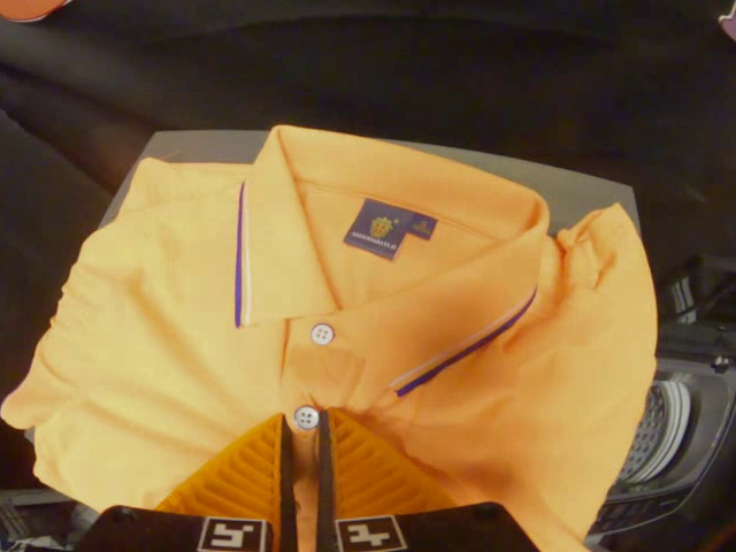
In this image, the depth of pixel <376, 125> is roughly 0.601 m.
In this image, the depth of the polo shirt @ <208, 336> is roughly 0.157 m.
In this image, the depth of pixel <81, 113> is roughly 0.524 m.
